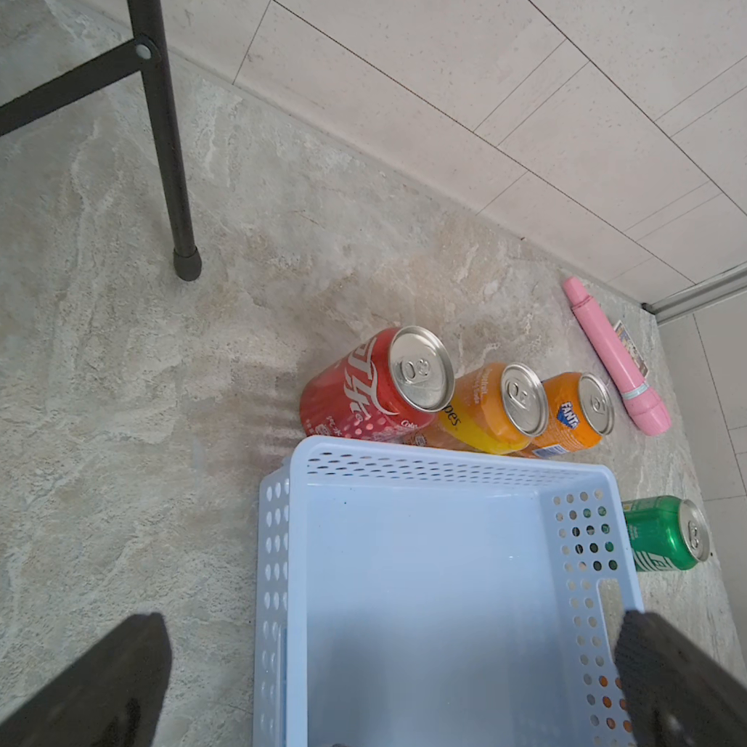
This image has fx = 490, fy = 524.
closer to fingertips, the green can near (670,541) vs the light-blue perforated plastic basket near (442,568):
The light-blue perforated plastic basket
range to the red can near (384,390):
29.0 cm
the orange can near (496,414) L/R of the jaws:
Right
TCP advance needed to reach the orange can near (496,414):
22.4 cm
the red can near (384,390) sideways distance from gripper:
Left by 0.7 cm
